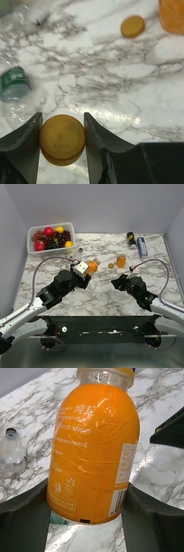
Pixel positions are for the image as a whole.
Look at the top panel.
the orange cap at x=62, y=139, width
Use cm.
3.6 centimetres
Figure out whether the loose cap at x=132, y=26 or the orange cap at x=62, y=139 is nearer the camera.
The orange cap
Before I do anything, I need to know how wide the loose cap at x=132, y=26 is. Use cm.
4.0 centimetres
